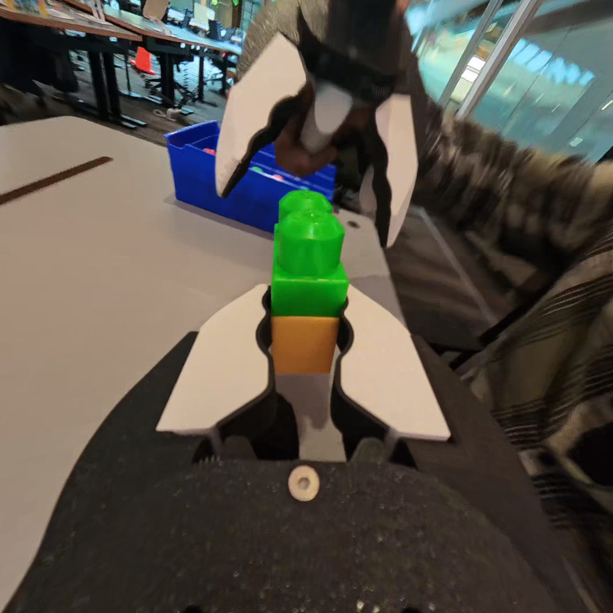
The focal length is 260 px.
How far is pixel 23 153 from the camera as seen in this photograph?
423 millimetres

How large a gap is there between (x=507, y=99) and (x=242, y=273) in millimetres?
4731

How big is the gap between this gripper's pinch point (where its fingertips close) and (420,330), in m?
0.413

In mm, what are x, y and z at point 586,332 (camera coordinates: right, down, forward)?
(275, 25, 253)

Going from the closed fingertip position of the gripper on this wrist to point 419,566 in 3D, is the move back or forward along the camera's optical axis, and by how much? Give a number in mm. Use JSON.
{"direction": "back", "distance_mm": 103}

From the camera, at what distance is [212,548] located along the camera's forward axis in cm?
4.1

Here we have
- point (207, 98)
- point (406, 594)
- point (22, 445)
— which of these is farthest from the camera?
point (207, 98)

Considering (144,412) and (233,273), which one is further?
(233,273)

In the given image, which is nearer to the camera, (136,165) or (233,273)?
(233,273)

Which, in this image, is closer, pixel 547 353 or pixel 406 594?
pixel 406 594

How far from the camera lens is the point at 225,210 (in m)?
0.470

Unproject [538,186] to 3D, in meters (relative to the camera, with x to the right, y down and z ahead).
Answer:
(0.278, -0.144, 0.309)

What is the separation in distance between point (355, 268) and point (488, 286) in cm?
266.2

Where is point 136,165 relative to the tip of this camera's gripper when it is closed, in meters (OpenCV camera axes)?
(-0.341, -0.274, 0.373)

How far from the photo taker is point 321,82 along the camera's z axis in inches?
6.39

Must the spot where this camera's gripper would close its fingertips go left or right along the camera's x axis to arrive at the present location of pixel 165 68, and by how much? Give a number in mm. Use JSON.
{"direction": "left", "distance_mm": 1647}

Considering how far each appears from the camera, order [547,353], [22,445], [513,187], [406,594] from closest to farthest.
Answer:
[406,594], [22,445], [547,353], [513,187]

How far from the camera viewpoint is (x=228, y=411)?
6.6 cm

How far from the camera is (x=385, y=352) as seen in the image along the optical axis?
3.36 inches

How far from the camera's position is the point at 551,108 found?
2887mm

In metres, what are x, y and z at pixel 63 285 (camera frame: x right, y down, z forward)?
(-0.262, -0.023, 0.277)

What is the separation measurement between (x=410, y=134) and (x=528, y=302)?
2.194ft

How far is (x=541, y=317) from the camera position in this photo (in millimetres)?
290

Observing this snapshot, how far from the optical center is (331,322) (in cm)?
11.6

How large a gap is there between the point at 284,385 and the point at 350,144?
23.3 centimetres

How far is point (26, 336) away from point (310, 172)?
290 mm

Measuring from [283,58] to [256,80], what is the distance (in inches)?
0.84
